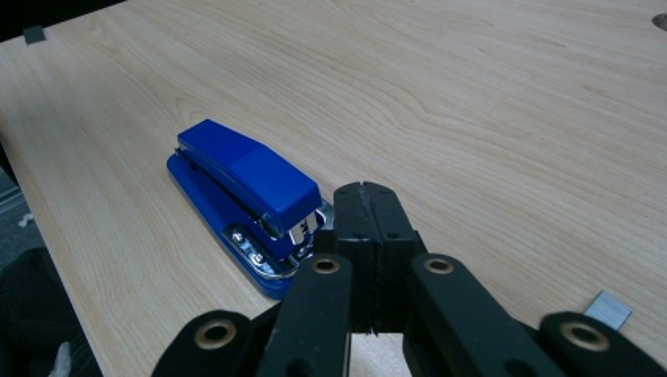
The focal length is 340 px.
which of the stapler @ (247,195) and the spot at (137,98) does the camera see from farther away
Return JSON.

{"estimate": "spot at (137,98)"}

